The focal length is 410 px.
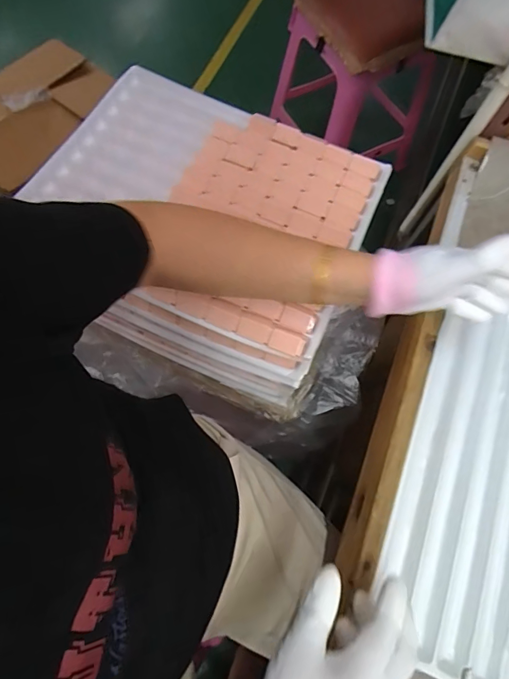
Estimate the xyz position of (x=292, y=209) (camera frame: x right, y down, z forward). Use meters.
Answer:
(0.046, -0.162, 0.501)

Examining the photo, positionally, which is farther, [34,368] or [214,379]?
[214,379]

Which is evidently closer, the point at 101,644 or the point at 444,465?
the point at 101,644

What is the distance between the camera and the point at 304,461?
3.171 ft

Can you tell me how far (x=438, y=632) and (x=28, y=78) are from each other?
1.475 m

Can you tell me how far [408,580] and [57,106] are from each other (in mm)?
1247

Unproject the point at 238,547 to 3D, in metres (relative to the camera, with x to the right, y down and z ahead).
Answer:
(-0.018, 0.225, 0.469)

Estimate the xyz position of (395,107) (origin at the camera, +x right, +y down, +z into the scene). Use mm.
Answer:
(411, -680, 1169)

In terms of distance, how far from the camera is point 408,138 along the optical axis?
1.222 meters

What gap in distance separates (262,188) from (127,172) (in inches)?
7.21

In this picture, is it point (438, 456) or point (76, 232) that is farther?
point (438, 456)

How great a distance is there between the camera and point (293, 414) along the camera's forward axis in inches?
25.93

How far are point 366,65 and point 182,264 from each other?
85.0 cm

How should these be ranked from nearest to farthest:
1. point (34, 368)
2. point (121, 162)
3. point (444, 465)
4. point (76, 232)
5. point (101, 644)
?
1. point (101, 644)
2. point (76, 232)
3. point (34, 368)
4. point (444, 465)
5. point (121, 162)

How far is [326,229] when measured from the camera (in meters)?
0.490

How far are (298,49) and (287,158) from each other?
805mm

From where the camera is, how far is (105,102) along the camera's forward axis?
0.567m

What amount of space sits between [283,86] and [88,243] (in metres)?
1.190

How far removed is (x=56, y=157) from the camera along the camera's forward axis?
0.528 m

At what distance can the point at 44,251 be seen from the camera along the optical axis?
1.118ft

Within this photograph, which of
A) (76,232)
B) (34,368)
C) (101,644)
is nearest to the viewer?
(101,644)

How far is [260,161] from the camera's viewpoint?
0.520 m

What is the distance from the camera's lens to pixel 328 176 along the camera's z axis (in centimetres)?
51.6
